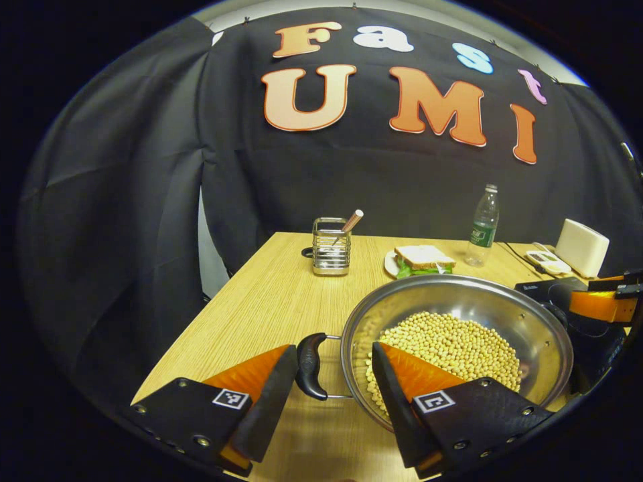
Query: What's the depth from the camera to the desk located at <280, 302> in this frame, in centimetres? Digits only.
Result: 32.1
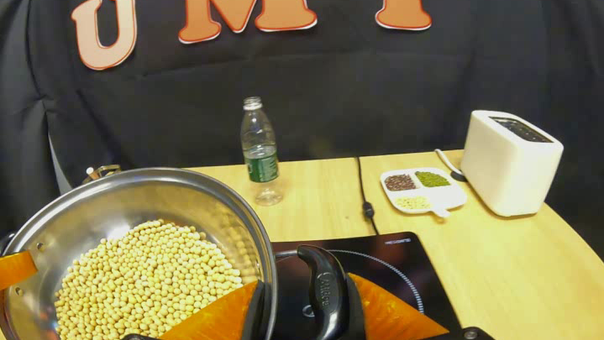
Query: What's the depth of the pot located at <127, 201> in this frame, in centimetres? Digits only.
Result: 24.0
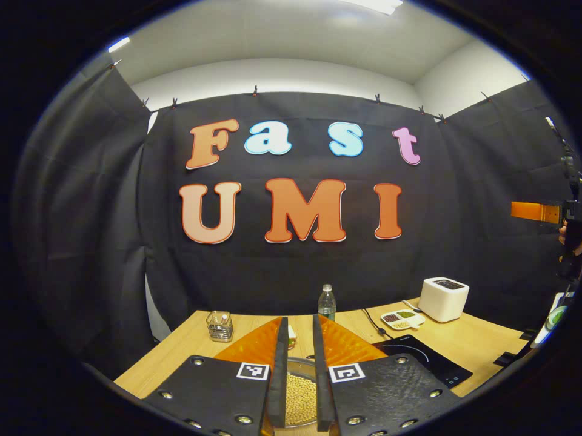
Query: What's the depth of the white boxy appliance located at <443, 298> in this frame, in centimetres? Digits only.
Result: 45.4
